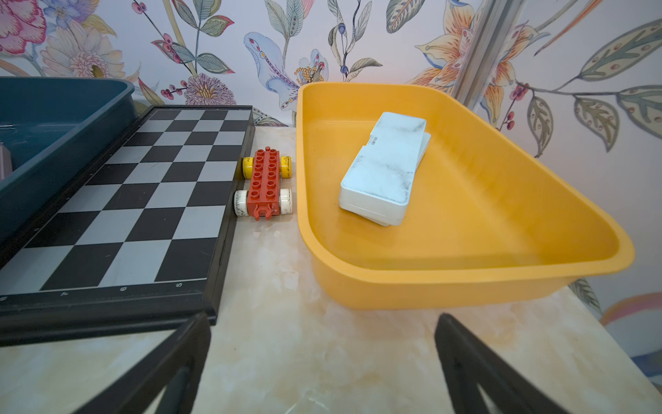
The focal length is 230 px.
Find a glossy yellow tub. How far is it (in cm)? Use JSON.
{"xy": [500, 233], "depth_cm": 25.8}
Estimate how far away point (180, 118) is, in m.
0.341
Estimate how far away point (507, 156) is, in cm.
26.7
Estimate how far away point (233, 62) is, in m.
0.395
